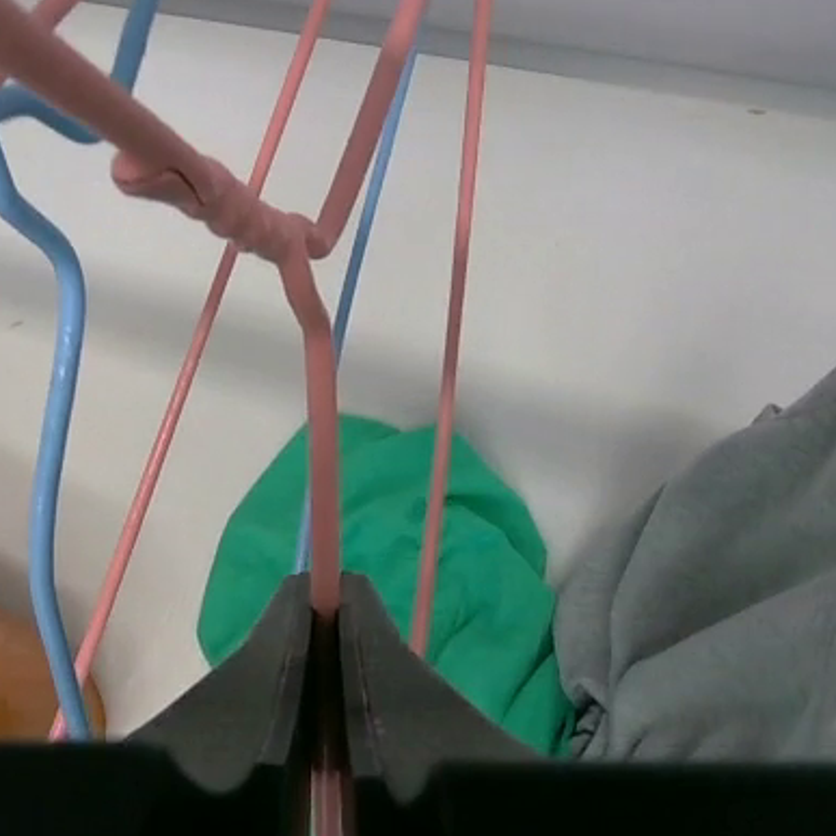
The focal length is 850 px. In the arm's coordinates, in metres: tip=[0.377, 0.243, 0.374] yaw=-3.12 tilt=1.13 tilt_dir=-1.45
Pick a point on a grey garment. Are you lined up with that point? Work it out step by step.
Grey garment: at (808, 601)
Going straight down, the gripper lands at: (454, 669)
Offset right in the picture: about 0.129 m
Offset up in the picture: about 0.013 m
Picture right, in the arm's axes = (cos(yaw), sin(yaw)) = (cos(-3.12), sin(-3.12)) = (-1.000, -0.022)
Picture up, in the arm's axes = (-sin(yaw), cos(yaw)) = (0.022, -1.000)
Move = offset right * picture right + offset up * picture up = 0.129 * (-1.000, -0.022) + 0.013 * (0.022, -1.000) = (-0.129, -0.016) m
New position = tip + move = (0.377, 0.243) + (-0.129, -0.016) = (0.248, 0.227) m
Length of the move = sqrt((-0.129)^2 + (-0.016)^2) = 0.130 m
Lined up (within 0.02 m)? 0.130 >= 0.02, so no
